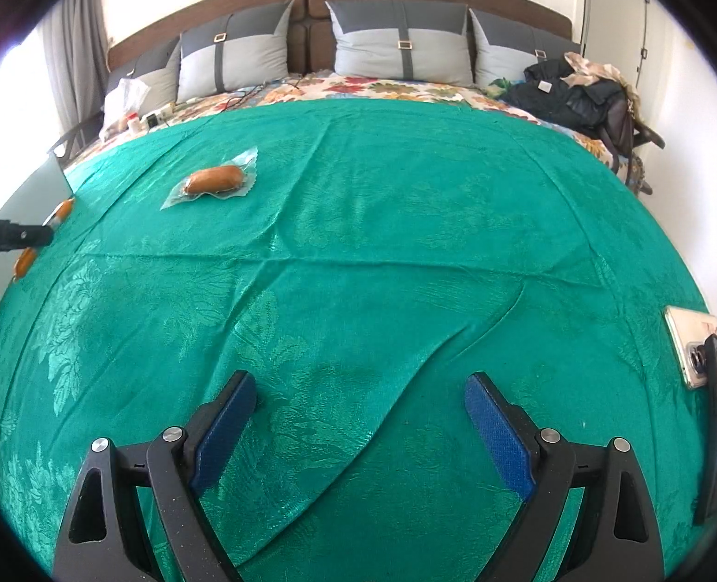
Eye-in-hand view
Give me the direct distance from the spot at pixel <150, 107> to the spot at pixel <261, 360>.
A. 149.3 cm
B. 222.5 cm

A

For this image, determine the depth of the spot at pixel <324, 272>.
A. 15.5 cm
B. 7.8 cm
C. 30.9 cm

A

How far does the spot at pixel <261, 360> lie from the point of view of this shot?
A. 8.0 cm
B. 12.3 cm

B

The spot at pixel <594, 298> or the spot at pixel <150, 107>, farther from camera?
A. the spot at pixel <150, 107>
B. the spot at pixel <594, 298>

A

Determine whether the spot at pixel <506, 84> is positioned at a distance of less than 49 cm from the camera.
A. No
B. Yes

A

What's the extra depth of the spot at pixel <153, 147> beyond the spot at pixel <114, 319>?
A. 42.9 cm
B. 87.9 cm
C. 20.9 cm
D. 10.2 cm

C

